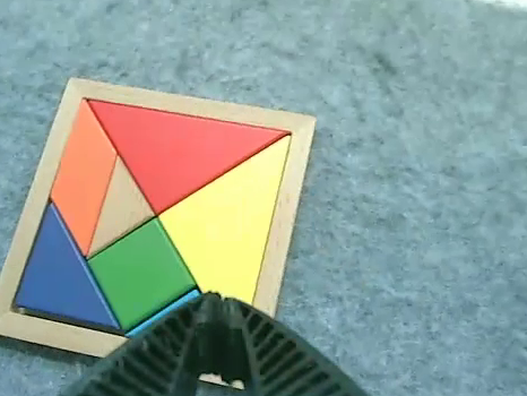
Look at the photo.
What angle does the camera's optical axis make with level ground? about 72 degrees
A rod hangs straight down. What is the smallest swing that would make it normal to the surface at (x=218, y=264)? about 1 degree
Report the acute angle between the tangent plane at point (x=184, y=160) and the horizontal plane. about 1 degree
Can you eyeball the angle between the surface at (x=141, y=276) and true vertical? about 89 degrees
